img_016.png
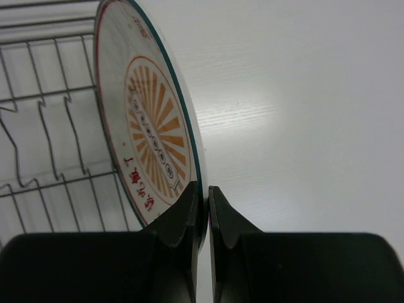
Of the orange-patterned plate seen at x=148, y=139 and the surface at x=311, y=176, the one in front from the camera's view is the orange-patterned plate seen at x=148, y=139.
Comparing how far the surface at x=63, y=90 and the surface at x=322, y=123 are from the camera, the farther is the surface at x=322, y=123.
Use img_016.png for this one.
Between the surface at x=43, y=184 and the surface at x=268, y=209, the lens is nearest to the surface at x=43, y=184.
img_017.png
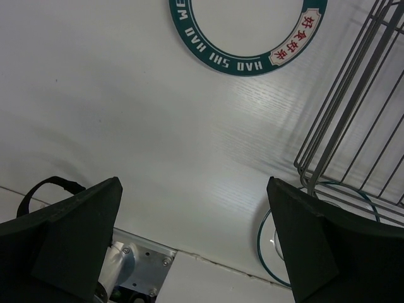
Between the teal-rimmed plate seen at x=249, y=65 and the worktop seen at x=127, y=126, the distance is 175 mm.
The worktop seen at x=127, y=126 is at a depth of 327 mm.
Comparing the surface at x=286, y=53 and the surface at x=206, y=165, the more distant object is the surface at x=206, y=165.
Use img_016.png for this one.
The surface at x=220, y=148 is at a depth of 359 mm.
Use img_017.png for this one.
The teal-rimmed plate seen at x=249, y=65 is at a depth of 299 mm.
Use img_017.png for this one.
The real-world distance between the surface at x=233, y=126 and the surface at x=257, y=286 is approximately 258 mm.
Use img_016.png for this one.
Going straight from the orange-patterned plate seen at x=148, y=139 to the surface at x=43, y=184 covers 212 mm.
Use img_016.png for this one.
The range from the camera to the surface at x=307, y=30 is 361 mm.
